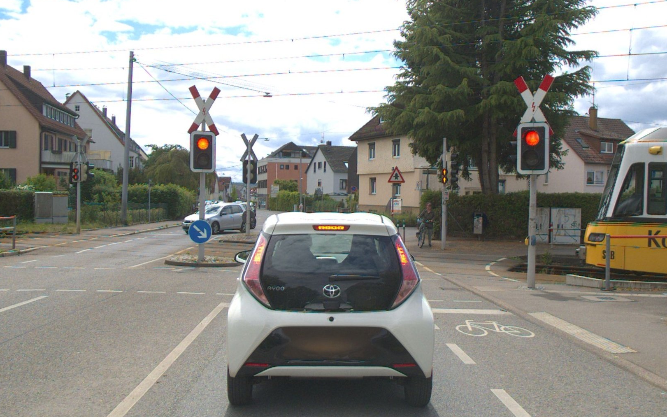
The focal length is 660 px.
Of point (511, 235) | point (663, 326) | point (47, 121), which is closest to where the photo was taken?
point (663, 326)

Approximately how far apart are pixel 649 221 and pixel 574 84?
11273 millimetres

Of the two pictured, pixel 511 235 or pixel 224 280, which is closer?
pixel 224 280

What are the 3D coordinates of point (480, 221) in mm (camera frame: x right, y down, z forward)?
(6118, 511, 27640)

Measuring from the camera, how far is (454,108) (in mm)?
26663

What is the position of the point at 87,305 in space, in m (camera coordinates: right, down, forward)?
(-3.71, 1.39, 10.00)

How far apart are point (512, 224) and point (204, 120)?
15.3 meters

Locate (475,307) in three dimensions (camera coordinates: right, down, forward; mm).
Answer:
(2322, 1542, 10901)

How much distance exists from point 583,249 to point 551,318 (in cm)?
743

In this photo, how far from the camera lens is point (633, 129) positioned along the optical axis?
16294mm

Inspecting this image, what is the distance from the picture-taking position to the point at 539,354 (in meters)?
7.21

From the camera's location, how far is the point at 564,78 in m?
25.7

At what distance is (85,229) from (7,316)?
81.4 ft

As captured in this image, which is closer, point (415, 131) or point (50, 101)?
point (415, 131)

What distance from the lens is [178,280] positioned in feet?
44.6

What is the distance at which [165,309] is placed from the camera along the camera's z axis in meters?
9.84

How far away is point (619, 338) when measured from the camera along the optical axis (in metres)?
8.06

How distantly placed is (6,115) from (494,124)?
41417 mm

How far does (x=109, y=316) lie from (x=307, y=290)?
5074 millimetres

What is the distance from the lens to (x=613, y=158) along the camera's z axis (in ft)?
52.6

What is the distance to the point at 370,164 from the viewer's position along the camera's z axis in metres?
56.6

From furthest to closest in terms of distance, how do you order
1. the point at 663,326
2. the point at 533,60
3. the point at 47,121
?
the point at 47,121, the point at 533,60, the point at 663,326

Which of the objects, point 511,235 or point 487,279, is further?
point 511,235
